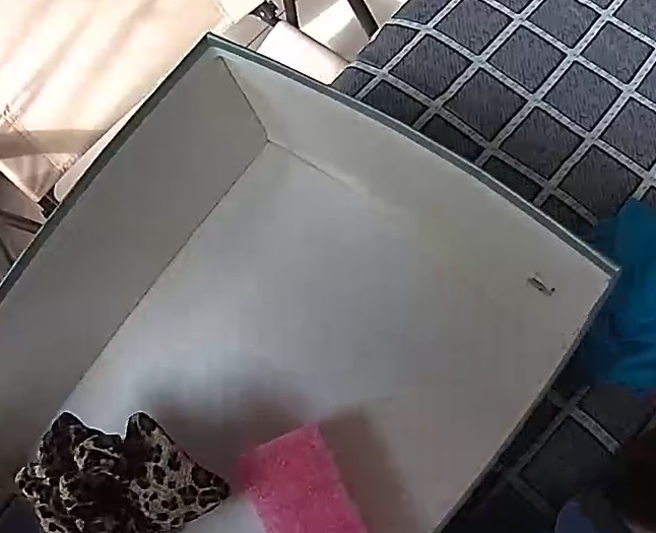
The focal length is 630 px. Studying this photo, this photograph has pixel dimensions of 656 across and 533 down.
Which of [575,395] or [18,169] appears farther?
[18,169]

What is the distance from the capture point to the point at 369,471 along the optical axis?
28.3 cm

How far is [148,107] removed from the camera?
26.7cm

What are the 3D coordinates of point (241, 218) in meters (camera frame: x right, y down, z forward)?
(-0.048, -0.027, 0.346)

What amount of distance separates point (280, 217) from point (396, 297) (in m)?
0.080

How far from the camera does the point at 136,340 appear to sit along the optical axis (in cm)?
33.5

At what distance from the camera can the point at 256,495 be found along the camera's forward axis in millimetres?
276

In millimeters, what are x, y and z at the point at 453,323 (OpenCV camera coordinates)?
(60, 27, 297)

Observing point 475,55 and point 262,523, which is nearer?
point 262,523

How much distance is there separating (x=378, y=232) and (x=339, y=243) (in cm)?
2.1

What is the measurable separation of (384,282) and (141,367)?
0.139m

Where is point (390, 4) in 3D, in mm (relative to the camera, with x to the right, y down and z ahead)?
(122, -500, 1118)

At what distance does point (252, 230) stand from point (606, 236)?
185 millimetres

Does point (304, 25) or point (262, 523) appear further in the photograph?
point (304, 25)

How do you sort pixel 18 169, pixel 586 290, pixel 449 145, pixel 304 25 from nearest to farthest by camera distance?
pixel 586 290 < pixel 449 145 < pixel 18 169 < pixel 304 25

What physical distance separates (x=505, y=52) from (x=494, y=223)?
154 millimetres

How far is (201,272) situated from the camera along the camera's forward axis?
0.340 meters

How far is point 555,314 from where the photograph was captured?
26.8 cm

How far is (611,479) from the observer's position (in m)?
0.237

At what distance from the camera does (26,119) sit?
70.6 centimetres

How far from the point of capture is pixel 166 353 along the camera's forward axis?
328 millimetres

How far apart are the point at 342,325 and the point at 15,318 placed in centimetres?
15.9

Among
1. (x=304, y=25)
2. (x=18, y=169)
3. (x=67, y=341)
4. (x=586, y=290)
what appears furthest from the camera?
(x=304, y=25)
